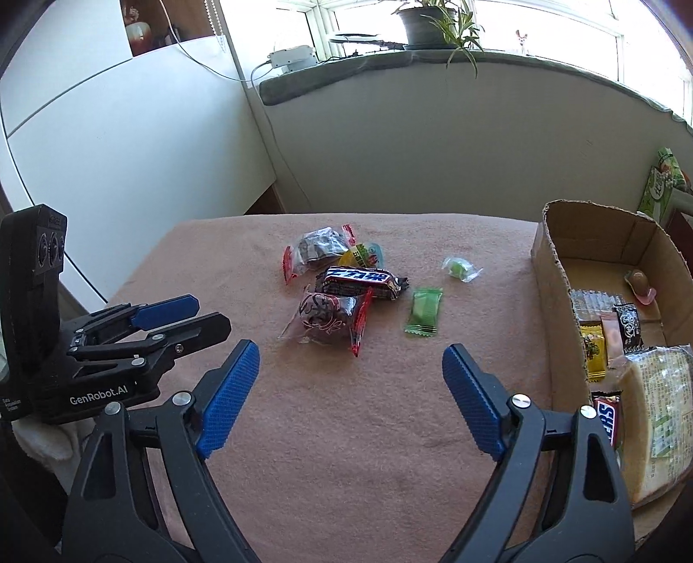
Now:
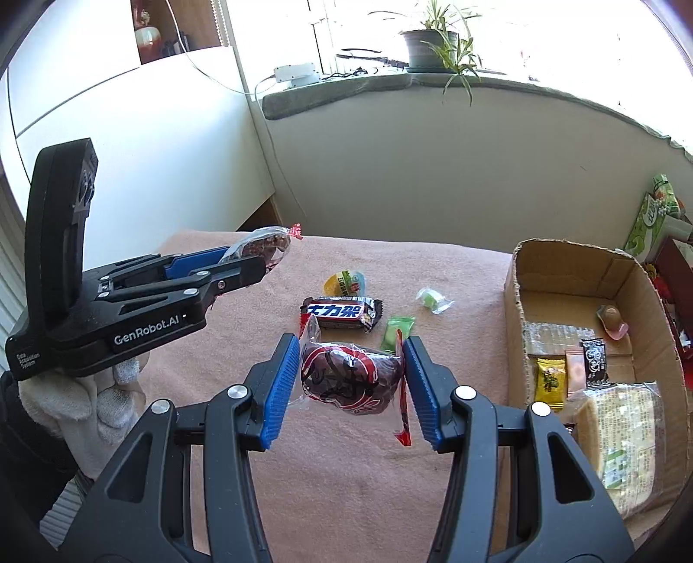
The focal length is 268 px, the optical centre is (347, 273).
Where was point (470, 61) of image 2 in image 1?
[472, 33]
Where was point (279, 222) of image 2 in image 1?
[282, 210]
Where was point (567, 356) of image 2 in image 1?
[603, 322]
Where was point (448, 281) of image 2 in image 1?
[472, 250]
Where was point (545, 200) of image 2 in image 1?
[553, 175]
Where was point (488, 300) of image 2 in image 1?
[516, 267]
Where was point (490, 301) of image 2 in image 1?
[518, 268]
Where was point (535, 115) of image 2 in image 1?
[538, 88]
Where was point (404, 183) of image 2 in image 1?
[409, 162]
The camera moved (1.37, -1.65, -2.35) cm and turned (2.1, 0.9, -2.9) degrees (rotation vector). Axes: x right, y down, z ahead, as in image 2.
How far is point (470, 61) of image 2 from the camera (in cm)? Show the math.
Same point in image 1: (472, 33)
Lens distortion: too large to triangulate
Depth by eye ≈ 31.7 cm
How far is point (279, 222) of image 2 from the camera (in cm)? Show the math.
Same point in image 1: (282, 210)
Lens distortion: small
Without the rotation = (282, 210) rotated by (-2.1, -0.9, 2.9) degrees = (281, 217)
Shift in y = 217 - 222 = -5 px, too small to triangulate
Depth by eye ≈ 92.2 cm
